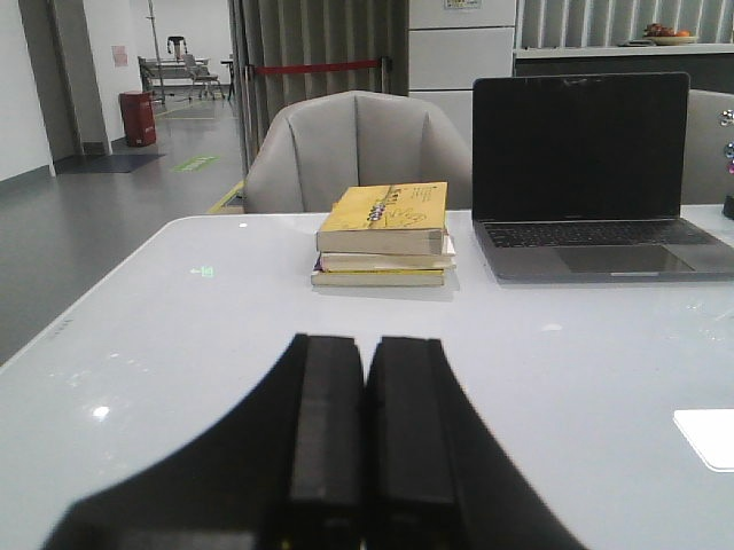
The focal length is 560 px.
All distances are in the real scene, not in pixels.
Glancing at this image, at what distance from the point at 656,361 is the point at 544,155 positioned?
39.8cm

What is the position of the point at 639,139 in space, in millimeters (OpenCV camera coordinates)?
(383, -156, 800)

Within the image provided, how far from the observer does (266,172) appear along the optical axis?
1083 mm

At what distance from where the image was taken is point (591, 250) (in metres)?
0.71

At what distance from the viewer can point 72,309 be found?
2.032 feet

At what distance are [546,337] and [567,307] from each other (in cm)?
7.1

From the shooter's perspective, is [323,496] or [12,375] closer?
[323,496]

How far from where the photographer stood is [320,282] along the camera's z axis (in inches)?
25.52

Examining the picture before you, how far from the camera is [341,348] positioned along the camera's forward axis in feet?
0.36

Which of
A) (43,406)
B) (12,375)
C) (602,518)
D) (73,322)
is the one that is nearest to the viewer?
(602,518)

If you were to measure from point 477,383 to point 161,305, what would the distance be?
14.15 inches

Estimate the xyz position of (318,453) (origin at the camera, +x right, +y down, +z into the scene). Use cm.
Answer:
(-0.7, 2.9, 8.0)

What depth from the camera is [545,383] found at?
460mm

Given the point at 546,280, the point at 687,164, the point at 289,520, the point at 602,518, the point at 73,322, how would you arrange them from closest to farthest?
1. the point at 289,520
2. the point at 602,518
3. the point at 73,322
4. the point at 546,280
5. the point at 687,164

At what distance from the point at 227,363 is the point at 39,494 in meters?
0.17

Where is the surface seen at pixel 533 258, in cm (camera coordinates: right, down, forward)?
(20.3, 1.1, 68.9)

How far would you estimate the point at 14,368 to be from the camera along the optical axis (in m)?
0.51

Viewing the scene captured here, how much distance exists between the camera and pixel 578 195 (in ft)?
2.69

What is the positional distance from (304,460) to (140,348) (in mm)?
506

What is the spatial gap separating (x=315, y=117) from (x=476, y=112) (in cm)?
44.4

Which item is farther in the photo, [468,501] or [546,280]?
[546,280]

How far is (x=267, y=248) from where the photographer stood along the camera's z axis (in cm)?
78.2

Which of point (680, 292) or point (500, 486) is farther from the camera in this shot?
point (680, 292)
